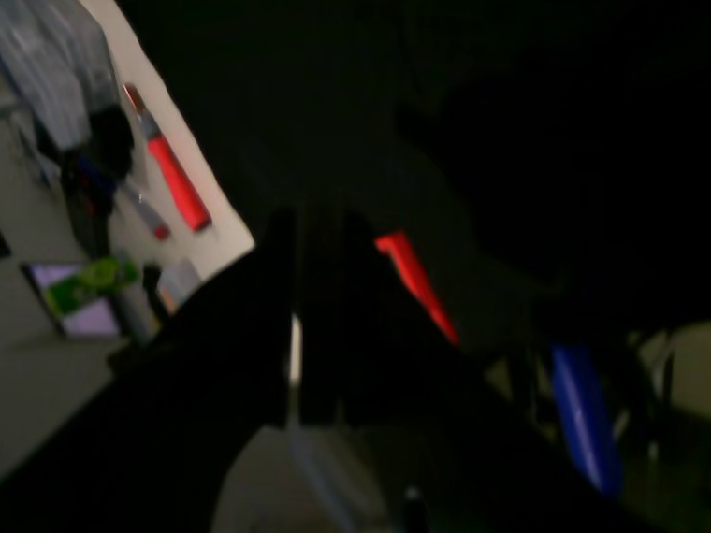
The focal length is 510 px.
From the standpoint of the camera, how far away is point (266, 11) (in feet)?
0.70

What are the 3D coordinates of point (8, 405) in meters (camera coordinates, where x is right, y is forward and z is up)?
(-1.046, 1.433, -0.419)

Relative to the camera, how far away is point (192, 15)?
26.8cm

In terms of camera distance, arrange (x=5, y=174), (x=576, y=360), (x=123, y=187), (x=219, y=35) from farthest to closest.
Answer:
1. (x=5, y=174)
2. (x=123, y=187)
3. (x=219, y=35)
4. (x=576, y=360)

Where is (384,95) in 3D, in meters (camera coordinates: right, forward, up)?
(0.010, 0.182, 0.060)

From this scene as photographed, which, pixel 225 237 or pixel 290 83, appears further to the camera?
pixel 225 237

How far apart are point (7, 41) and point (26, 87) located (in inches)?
1.58

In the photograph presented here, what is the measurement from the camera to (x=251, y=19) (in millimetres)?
224

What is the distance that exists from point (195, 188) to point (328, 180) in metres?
0.22

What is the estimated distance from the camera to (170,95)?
34.6cm

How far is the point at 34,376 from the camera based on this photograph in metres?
1.47

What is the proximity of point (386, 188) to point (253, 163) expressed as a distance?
0.11 metres

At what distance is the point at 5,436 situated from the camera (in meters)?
1.41

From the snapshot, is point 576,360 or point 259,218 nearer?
point 576,360

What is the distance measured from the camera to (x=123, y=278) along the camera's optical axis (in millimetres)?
870

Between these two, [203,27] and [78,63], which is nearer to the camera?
[203,27]

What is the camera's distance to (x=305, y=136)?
234 millimetres

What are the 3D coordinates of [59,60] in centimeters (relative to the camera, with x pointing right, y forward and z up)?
(-24.6, 40.7, 17.1)

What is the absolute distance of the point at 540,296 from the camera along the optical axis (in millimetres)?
179

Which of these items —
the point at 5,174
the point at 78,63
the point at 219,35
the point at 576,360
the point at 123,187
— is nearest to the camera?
the point at 576,360

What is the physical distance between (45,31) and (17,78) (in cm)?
6.5

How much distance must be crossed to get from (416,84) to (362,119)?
0.03 meters

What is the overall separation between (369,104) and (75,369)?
164.1cm
